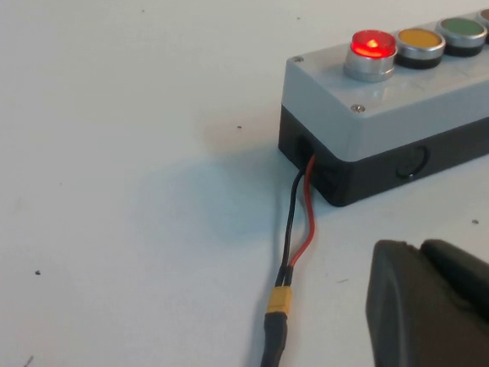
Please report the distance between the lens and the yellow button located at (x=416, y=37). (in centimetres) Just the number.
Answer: 29.9
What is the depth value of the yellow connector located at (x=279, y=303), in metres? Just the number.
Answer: 0.248
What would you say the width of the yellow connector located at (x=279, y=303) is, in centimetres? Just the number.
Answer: 1.1
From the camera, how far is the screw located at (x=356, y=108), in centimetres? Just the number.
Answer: 26.9
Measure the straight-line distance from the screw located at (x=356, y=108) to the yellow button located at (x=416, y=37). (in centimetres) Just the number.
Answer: 6.9
